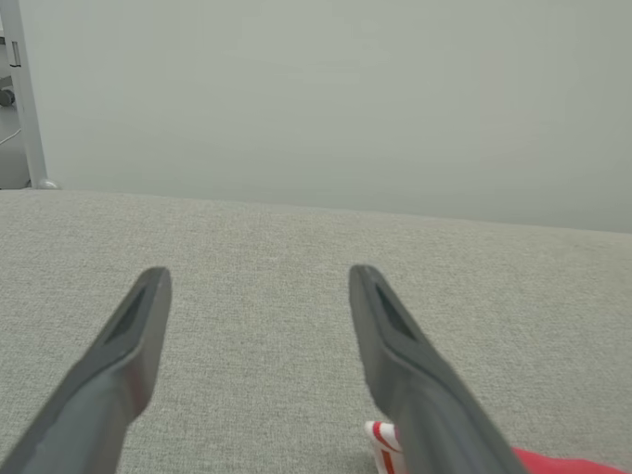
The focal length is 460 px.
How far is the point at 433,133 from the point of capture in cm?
69.1

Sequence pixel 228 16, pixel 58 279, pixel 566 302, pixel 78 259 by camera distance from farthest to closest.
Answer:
pixel 228 16 > pixel 566 302 > pixel 78 259 > pixel 58 279

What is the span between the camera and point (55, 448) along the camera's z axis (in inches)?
2.25

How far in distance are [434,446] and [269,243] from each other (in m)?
0.33

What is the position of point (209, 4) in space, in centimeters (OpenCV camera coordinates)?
(-13.7, -30.0, 57.0)

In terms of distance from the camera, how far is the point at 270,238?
404 millimetres

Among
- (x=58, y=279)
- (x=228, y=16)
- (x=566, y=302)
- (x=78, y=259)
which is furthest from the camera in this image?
(x=228, y=16)

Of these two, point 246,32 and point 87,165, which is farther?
point 87,165

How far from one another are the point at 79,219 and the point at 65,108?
33.0cm

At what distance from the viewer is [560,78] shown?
663mm

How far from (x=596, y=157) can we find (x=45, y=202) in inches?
29.61

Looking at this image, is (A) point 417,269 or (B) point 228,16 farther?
(B) point 228,16

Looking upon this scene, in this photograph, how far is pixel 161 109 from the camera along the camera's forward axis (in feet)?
2.09

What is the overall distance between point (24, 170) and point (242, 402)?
1315mm

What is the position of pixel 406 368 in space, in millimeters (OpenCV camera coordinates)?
(15, 22, 79)

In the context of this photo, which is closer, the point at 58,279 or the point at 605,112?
the point at 58,279

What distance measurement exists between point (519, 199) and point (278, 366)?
1.989 ft

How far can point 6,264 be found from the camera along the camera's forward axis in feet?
1.04

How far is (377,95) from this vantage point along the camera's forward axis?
0.65m

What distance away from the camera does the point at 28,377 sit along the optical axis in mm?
235

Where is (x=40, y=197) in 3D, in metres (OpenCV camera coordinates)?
(-0.285, -0.043, 0.430)

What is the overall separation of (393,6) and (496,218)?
37.1 cm

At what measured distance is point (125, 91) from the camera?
619mm
